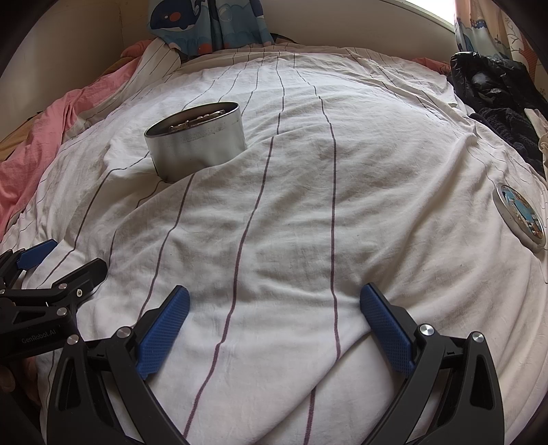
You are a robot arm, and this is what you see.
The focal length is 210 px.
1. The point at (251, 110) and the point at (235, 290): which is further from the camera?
point at (251, 110)
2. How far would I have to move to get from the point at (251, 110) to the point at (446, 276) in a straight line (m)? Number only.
0.285
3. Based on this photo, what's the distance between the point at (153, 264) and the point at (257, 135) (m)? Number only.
0.161
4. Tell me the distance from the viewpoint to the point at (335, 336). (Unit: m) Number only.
0.088
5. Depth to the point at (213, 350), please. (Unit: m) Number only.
0.085
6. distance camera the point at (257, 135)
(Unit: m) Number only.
0.205
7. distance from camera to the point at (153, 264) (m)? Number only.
0.119
